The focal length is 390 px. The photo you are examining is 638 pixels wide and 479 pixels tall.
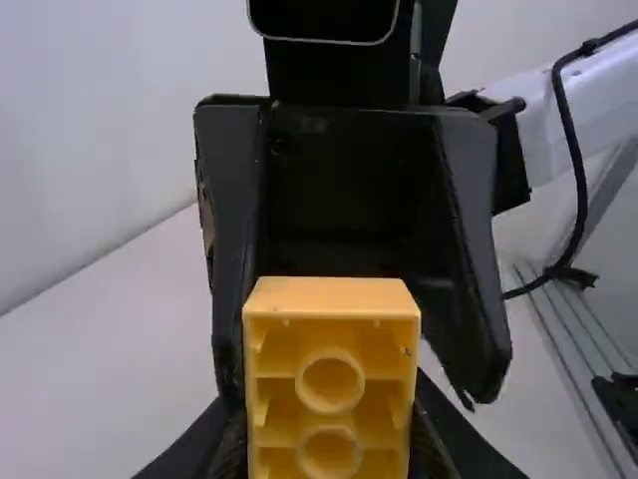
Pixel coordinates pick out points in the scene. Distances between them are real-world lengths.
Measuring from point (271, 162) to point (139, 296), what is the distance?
1.358 ft

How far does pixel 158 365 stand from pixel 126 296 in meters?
0.12

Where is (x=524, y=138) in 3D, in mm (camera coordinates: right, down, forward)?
(109, -58, 214)

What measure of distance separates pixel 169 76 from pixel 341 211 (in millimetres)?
533

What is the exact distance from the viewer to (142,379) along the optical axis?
0.38 metres

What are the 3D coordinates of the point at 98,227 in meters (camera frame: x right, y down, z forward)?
(-0.309, -0.022, 0.521)

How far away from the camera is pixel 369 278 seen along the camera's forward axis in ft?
0.28

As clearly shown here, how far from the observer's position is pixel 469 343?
85mm

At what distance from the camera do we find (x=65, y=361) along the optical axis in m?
0.37

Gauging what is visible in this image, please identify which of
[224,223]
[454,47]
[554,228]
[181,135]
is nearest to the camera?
[224,223]

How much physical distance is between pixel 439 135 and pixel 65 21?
1.410 ft

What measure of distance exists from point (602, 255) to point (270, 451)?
86.0cm

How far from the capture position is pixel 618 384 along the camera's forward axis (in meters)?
0.50

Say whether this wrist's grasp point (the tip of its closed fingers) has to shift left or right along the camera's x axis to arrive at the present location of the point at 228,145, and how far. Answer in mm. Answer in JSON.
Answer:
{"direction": "left", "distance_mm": 27}

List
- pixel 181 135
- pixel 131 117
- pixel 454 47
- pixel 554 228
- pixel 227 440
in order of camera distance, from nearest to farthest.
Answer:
1. pixel 227 440
2. pixel 131 117
3. pixel 181 135
4. pixel 454 47
5. pixel 554 228

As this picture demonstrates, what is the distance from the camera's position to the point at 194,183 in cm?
74.6

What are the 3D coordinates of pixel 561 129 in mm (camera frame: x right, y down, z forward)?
(132, -64, 218)

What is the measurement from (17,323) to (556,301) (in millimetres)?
783

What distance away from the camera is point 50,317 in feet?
1.34

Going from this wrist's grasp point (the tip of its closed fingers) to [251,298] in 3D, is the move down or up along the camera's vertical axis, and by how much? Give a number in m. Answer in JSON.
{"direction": "up", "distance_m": 0.024}

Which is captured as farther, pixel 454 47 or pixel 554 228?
pixel 554 228

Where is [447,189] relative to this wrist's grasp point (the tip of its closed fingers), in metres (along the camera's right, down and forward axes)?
(0.031, -0.049, 0.007)

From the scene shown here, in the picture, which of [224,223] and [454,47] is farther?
[454,47]

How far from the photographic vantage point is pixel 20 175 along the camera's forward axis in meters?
0.38

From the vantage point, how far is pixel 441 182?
4.20 inches

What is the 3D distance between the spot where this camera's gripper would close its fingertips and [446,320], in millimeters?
33
